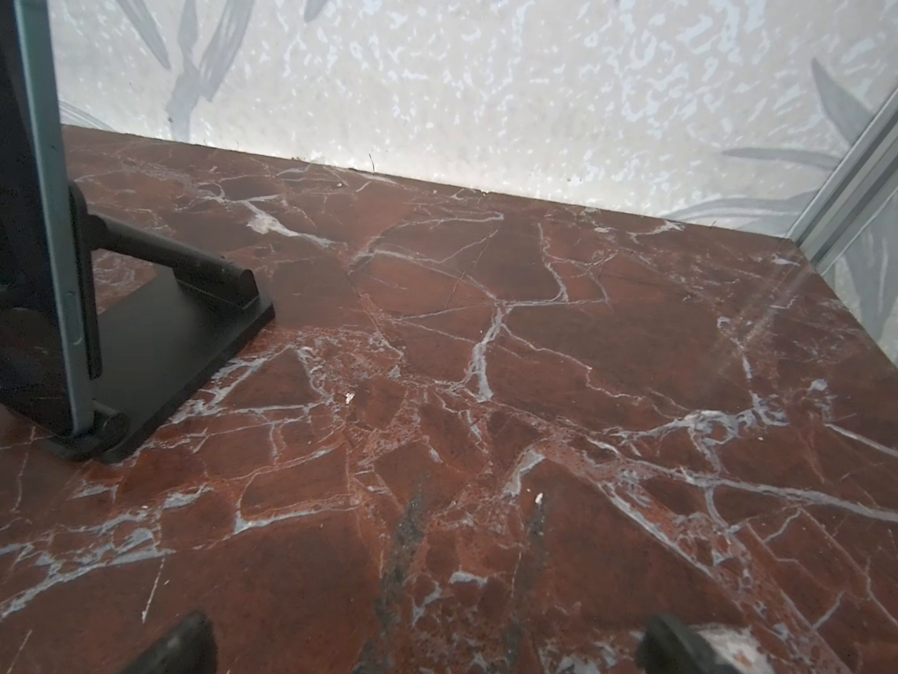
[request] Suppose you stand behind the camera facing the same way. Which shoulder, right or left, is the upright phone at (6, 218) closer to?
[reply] Left
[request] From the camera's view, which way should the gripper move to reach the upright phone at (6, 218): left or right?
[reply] Left
